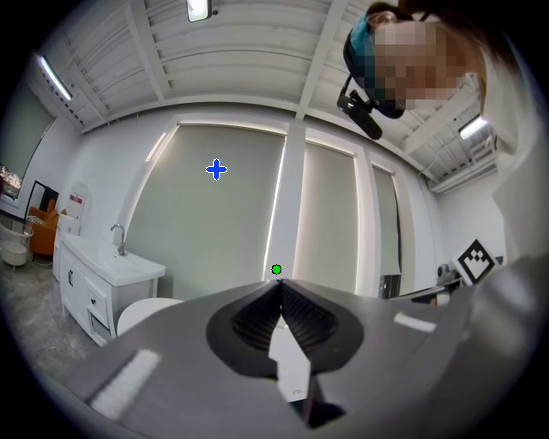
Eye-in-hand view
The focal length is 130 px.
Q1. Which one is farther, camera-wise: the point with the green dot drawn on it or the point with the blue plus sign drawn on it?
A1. the point with the blue plus sign drawn on it

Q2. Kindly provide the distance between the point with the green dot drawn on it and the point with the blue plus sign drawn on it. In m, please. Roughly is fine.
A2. ~1.1 meters

